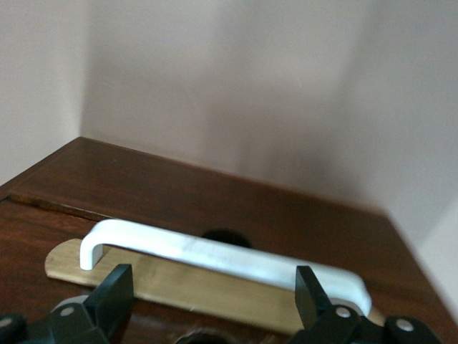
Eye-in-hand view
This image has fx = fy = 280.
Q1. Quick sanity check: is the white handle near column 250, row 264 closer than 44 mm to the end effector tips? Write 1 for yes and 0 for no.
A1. 1

